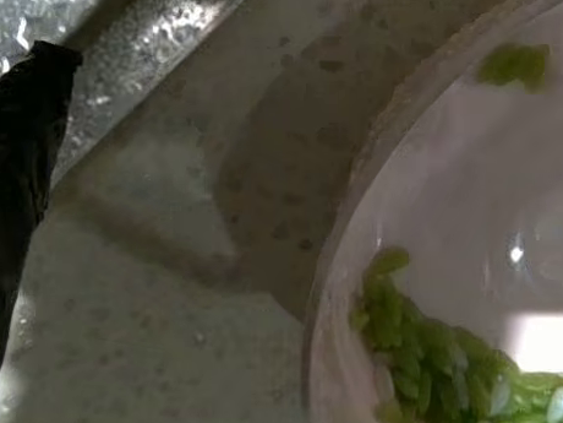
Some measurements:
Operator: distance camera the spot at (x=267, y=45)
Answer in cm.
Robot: It's 15.8 cm away.
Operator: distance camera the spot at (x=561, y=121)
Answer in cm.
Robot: It's 16.6 cm away.
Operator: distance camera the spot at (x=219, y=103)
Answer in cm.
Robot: It's 16.1 cm away.
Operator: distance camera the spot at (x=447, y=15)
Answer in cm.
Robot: It's 16.0 cm away.
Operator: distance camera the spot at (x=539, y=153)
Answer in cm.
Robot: It's 16.8 cm away.
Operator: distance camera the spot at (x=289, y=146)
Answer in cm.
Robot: It's 16.7 cm away.
